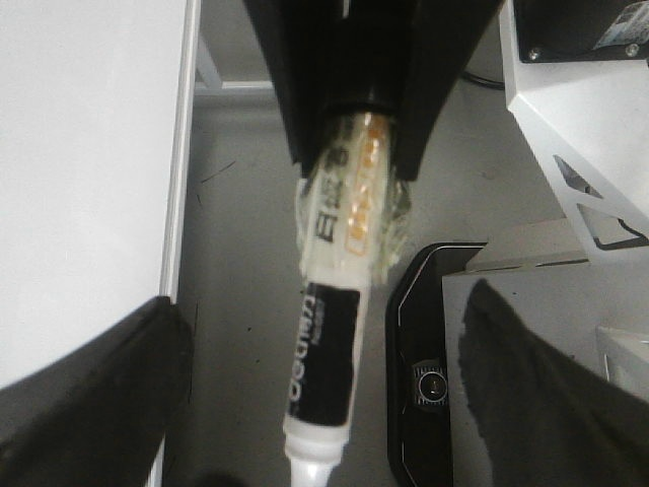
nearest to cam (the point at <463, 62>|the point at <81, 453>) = The point at <81, 453>
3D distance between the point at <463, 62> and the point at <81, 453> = 8.9 centimetres
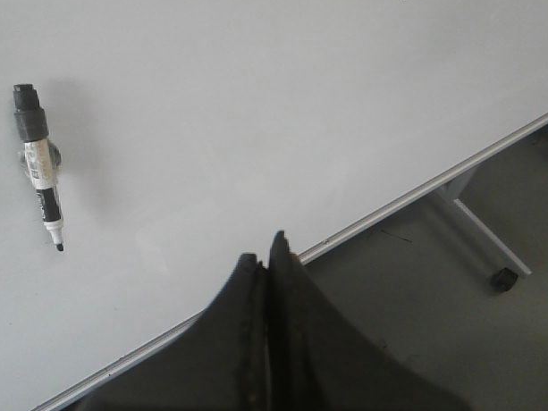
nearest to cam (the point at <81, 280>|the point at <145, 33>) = The point at <145, 33>
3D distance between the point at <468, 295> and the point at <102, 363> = 109.0 centimetres
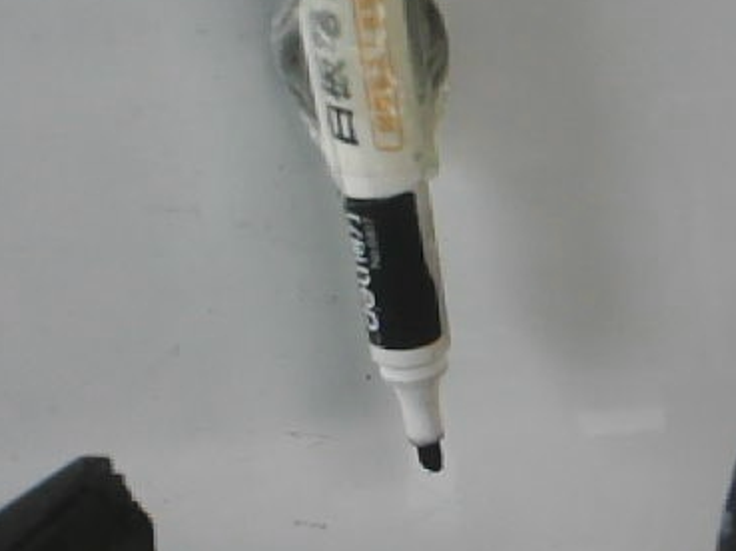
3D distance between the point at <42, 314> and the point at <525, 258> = 9.5 centimetres
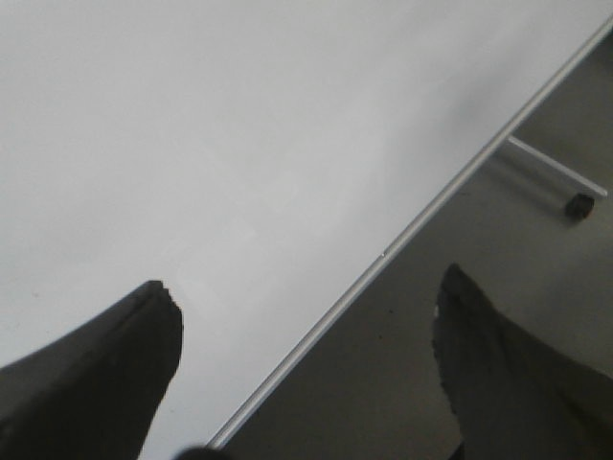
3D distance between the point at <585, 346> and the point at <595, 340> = 2.7 centimetres
